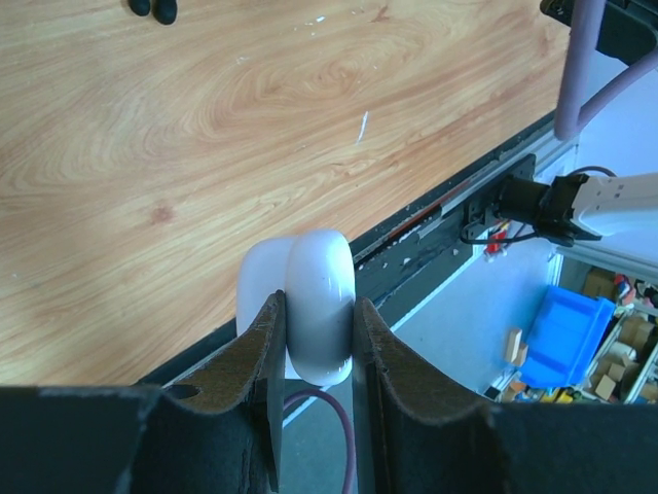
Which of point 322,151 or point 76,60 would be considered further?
point 322,151

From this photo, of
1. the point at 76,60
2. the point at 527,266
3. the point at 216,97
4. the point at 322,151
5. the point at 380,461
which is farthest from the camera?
the point at 527,266

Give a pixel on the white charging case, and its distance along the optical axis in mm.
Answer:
(322,284), 138 mm

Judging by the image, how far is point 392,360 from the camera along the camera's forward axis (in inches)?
3.58

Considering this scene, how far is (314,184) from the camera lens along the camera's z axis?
0.406 meters

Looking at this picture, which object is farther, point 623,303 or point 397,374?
point 623,303

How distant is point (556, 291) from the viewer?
987 mm

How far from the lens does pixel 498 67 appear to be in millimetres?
567

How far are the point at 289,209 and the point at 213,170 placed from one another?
3.37 inches

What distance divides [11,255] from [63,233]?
3.0 centimetres

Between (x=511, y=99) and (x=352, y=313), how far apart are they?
582mm

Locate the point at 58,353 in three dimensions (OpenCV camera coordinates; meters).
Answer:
(-0.180, 0.071, 0.291)

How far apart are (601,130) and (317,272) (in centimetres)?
88.7

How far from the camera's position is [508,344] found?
932 millimetres

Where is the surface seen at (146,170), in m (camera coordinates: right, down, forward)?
(-0.122, -0.051, 0.295)

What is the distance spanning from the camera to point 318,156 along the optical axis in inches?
15.72

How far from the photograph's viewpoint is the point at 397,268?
54.6 cm

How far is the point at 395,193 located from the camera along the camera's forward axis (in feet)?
1.631
